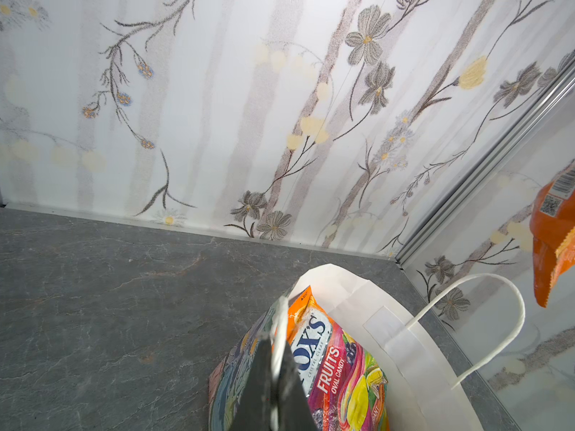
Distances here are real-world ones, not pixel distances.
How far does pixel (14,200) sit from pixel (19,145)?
12 cm
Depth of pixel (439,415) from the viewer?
25 cm
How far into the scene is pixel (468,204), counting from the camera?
85 cm
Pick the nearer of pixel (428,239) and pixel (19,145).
pixel (19,145)
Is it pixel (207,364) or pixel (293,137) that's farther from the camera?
pixel (293,137)
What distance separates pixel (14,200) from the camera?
45 cm
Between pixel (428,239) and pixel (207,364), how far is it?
87 cm
